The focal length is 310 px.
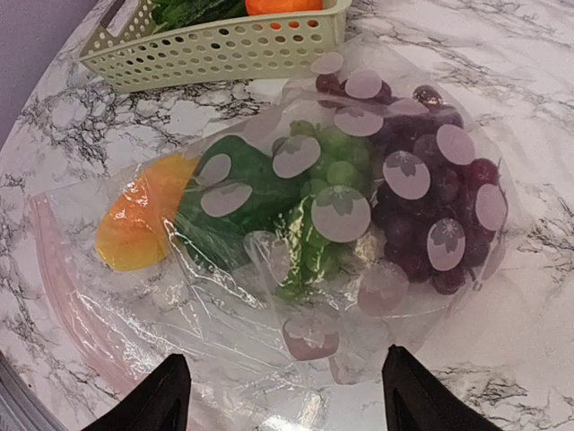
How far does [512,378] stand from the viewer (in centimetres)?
15.6

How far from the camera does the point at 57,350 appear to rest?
0.251 m

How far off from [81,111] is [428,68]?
43.4cm

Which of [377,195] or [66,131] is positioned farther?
[66,131]

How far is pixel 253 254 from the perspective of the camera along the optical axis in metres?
0.157

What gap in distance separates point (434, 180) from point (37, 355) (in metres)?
0.421

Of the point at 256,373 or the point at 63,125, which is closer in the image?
the point at 256,373

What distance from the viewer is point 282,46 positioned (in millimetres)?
231

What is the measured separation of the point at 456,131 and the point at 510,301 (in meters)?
0.130

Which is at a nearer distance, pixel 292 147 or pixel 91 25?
pixel 292 147

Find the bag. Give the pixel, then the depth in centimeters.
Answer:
[224, 305], 22.6 centimeters

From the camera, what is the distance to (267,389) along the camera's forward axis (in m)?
0.198

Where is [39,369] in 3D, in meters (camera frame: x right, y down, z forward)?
(-0.278, 0.180, 0.249)

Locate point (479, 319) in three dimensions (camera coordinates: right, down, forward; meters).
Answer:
(0.140, 0.075, 0.178)

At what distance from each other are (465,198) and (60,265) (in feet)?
1.234

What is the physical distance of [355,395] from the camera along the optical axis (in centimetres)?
18.3

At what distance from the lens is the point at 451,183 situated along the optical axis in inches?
5.67

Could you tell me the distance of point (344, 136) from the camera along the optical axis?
6.08 inches
